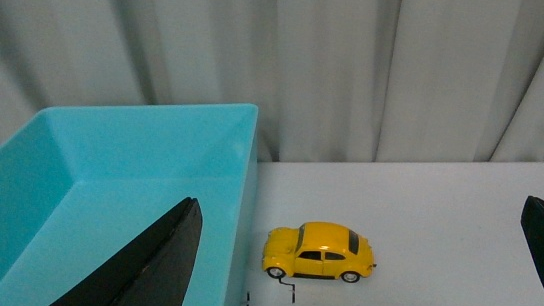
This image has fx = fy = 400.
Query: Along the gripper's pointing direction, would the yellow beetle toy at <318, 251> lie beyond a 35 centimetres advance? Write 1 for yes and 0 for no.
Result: 0
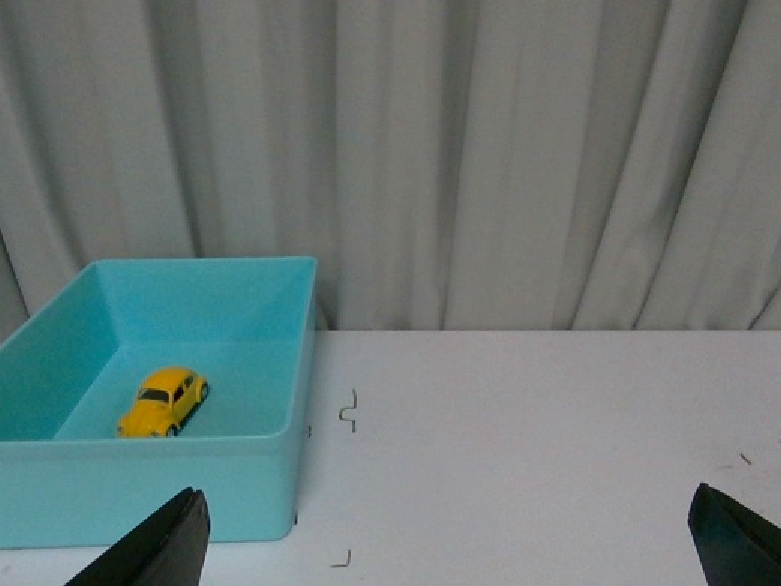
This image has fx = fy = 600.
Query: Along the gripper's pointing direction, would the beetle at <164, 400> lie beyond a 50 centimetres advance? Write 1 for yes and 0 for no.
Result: 0
